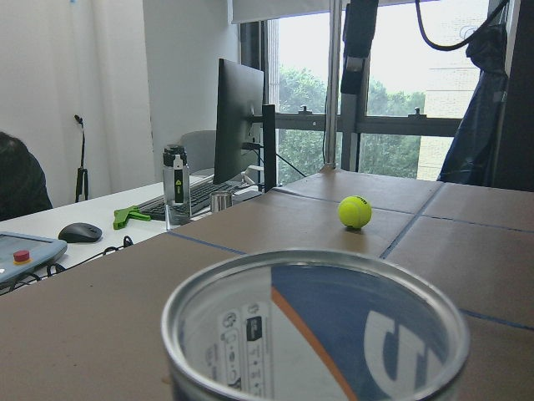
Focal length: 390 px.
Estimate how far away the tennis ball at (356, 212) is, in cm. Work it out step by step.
Real size ≈ 6.5 cm
Edge pixels: (338, 212), (371, 212)
Size in pixels = 371 - 338 = 33 px
Depth = focal length * real size / size in pixels = 390 * 6.5 / 33 = 76.8 cm
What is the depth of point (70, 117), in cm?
255.3
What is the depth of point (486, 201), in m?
1.000
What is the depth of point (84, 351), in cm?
41.3
